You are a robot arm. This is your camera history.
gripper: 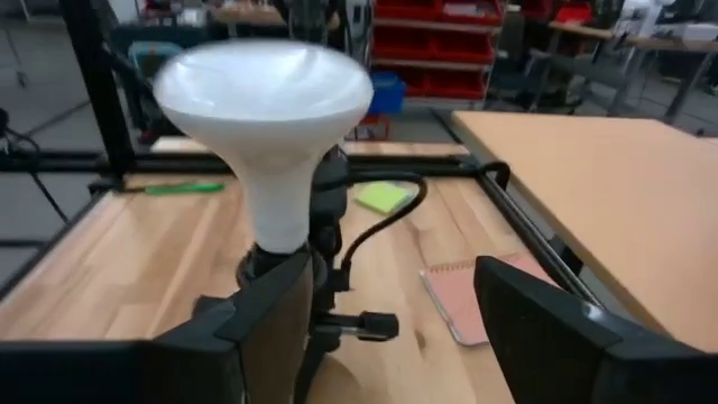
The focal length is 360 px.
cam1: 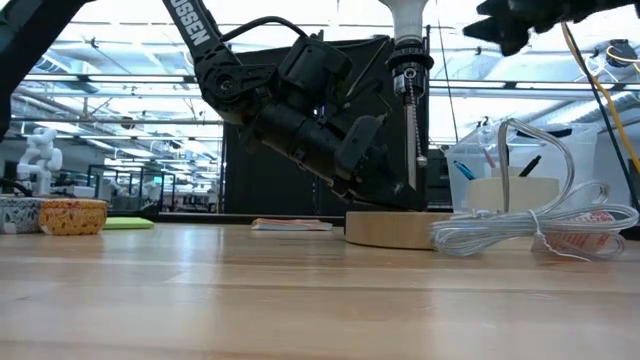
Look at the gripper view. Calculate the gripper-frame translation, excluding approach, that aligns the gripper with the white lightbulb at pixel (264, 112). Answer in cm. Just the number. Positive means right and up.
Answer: [-4.9, +3.9]
